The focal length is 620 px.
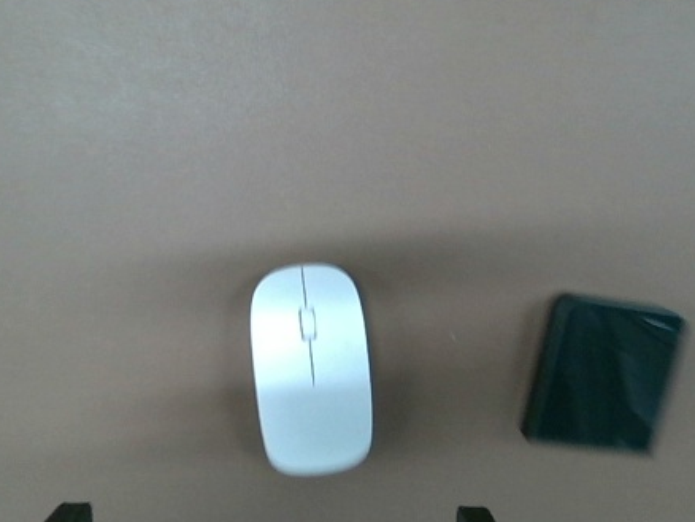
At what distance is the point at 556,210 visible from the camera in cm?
33.3

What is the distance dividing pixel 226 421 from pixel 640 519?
0.846 ft

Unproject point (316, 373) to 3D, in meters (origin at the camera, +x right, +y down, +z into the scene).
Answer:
(-0.016, 0.057, 0.309)

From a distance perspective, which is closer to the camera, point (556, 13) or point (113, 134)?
point (113, 134)

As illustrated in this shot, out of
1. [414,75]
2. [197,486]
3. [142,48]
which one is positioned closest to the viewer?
[142,48]

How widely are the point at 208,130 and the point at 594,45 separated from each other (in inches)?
7.82

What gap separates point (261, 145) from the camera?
306mm

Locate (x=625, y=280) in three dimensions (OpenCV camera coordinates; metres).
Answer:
(0.153, 0.011, 0.346)

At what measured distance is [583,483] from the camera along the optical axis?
36.5 centimetres

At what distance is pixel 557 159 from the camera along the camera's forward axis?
0.329 meters

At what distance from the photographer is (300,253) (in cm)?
31.8

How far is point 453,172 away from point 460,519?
212 millimetres

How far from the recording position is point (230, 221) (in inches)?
12.21

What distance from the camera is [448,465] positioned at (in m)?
0.350

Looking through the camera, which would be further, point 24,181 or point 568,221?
point 568,221

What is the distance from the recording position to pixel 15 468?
0.316 m

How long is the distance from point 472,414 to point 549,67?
0.189 m

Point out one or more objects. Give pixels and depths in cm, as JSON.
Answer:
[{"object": "phone", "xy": [600, 373], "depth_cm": 34.1}, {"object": "mouse", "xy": [311, 367], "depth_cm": 30.8}]
